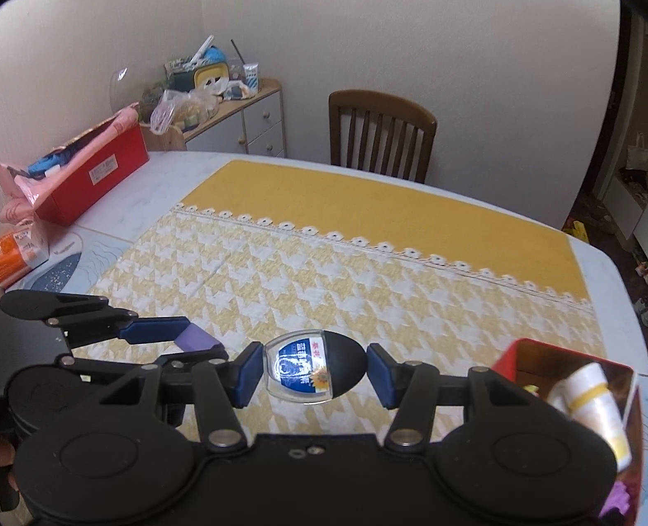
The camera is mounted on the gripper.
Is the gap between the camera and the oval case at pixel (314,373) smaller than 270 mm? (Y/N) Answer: Y
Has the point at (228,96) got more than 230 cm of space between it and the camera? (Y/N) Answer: N
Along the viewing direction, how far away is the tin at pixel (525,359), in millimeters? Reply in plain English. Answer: From where the picture was taken, the tin at pixel (525,359) is about 237 mm away.
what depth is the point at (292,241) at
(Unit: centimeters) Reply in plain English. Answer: From the viewpoint of this photo, the point at (292,241) is 40.9 cm away.
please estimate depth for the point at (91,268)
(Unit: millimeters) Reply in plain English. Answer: Along the camera's viewing axis, the point at (91,268) is 384 mm out.
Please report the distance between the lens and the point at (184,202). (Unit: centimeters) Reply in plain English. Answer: Along the camera's viewing axis, the point at (184,202) is 49.1 cm out.
